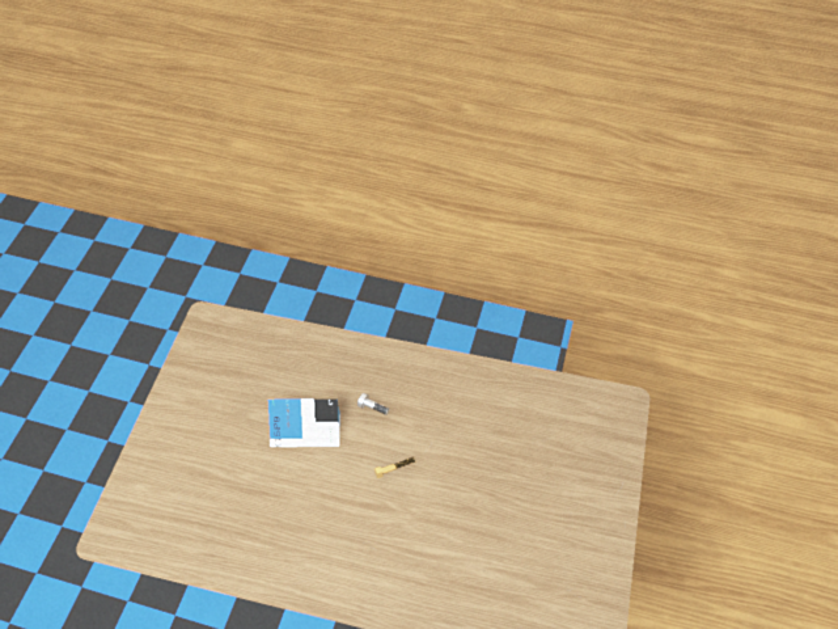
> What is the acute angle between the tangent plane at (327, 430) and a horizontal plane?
48 degrees
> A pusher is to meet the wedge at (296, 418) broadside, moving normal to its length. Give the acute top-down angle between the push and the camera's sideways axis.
89 degrees
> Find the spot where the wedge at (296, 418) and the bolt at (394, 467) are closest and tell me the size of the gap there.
55 millimetres
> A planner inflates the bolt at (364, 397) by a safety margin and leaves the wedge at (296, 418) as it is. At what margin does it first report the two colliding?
24 millimetres
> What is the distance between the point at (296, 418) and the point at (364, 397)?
88 millimetres
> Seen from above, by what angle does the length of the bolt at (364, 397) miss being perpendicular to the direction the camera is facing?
27 degrees
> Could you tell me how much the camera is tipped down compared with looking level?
55 degrees
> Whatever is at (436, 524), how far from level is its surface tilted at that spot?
0 degrees
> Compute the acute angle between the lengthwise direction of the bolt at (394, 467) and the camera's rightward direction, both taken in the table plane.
21 degrees
